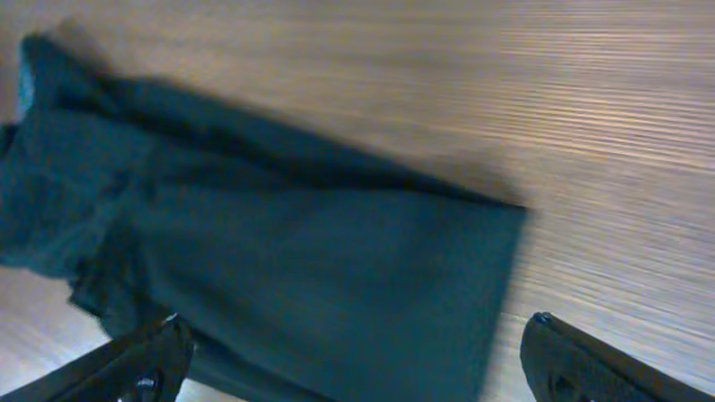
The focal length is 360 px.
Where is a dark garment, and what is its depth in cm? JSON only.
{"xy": [326, 260], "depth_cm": 21.9}
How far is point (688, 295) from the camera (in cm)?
15.7
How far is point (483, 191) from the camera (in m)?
0.192
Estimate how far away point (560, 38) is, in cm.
18.4
